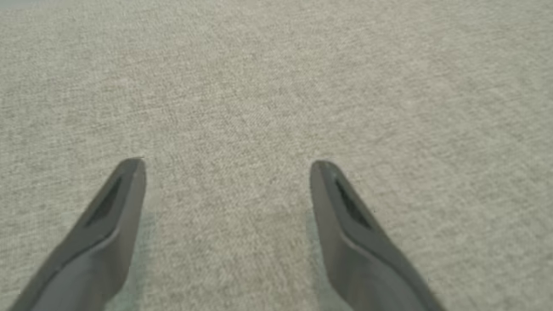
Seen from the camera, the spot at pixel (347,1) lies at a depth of 22.0 cm.
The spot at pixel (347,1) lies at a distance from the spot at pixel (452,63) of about 7.1 cm.
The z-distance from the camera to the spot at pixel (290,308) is 9.6 cm.
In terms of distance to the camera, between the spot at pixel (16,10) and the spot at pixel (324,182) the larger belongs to the spot at pixel (16,10).
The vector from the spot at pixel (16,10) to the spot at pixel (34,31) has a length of 4.6 cm.
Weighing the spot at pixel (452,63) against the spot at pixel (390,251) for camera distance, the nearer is the spot at pixel (390,251).
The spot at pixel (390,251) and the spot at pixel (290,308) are 2.9 cm apart.
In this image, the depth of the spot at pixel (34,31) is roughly 18.8 cm.
